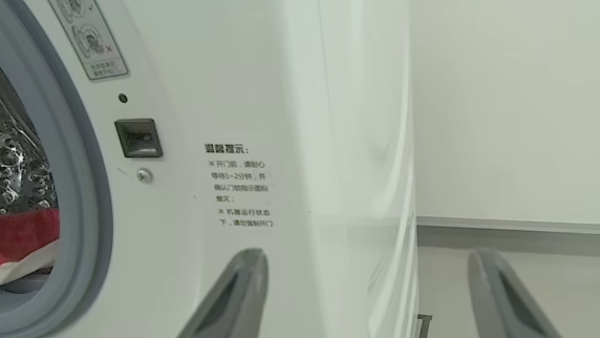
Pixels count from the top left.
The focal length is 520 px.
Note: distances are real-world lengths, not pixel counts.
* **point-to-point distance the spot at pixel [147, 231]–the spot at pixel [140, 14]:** 12.8 centimeters
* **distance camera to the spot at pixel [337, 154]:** 30.8 centimeters
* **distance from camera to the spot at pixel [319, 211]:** 26.7 centimeters
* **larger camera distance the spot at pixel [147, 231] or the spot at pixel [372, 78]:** the spot at pixel [372, 78]
